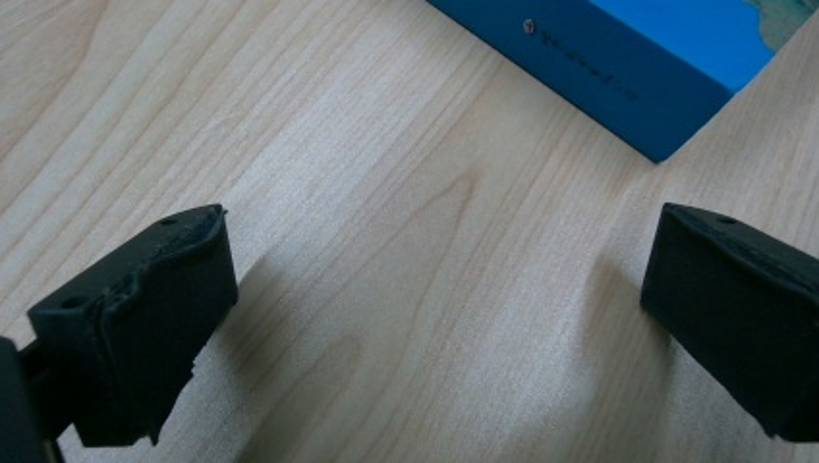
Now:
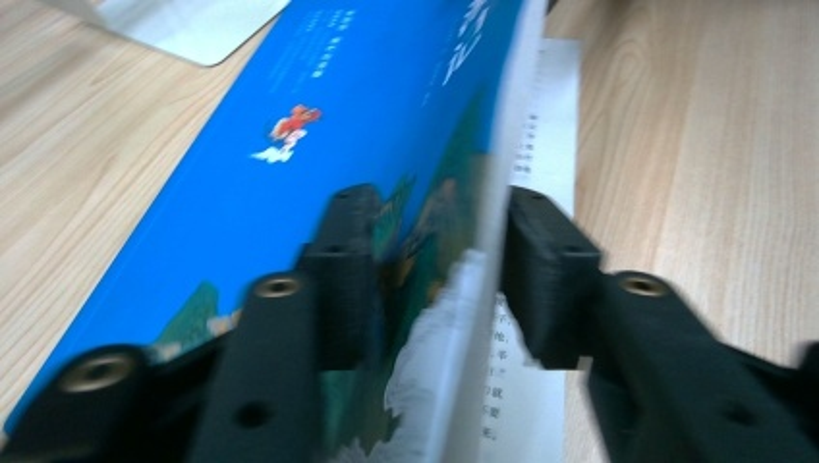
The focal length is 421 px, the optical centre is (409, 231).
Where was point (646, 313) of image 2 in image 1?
on the gripper
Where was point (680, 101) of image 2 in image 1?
out of view
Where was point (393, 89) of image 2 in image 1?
out of view
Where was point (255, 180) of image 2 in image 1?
out of view
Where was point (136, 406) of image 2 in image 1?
on the gripper
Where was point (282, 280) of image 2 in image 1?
moved
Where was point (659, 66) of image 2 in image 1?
out of view
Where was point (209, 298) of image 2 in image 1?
out of view
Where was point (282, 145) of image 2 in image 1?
out of view
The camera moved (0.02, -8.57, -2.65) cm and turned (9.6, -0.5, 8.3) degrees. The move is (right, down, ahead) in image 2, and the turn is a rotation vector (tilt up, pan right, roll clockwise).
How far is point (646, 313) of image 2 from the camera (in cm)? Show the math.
Same point in image 1: it moves with the camera, so can't triangulate
Estimated depth ≈ 6.6 cm
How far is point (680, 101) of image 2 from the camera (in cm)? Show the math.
Same point in image 1: out of view, so can't triangulate
Estimated depth ≈ 22.3 cm
